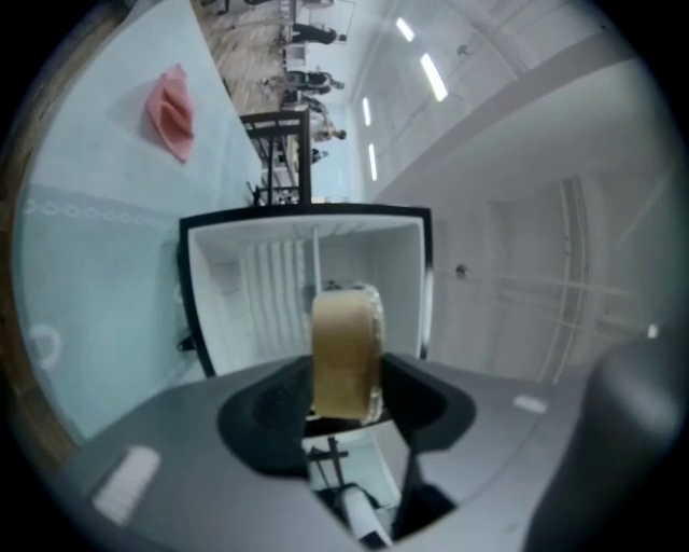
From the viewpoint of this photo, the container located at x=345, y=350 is 9.7 cm away.
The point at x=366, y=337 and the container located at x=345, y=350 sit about 1.6 cm from each other.
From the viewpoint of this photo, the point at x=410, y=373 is 6.6 cm away.
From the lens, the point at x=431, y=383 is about 5.4 cm away.
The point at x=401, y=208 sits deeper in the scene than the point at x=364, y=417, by 17.5 cm.
